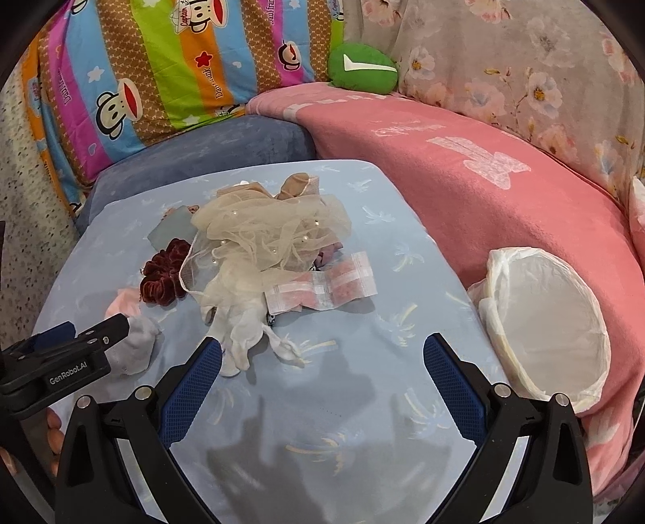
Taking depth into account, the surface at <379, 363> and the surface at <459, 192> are 13.6 in apart.
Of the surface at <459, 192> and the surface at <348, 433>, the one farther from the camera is the surface at <459, 192>.
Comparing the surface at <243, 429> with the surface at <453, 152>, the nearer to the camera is the surface at <243, 429>.
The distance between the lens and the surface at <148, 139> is 26.2 in.
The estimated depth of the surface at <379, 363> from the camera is 7.8 in.
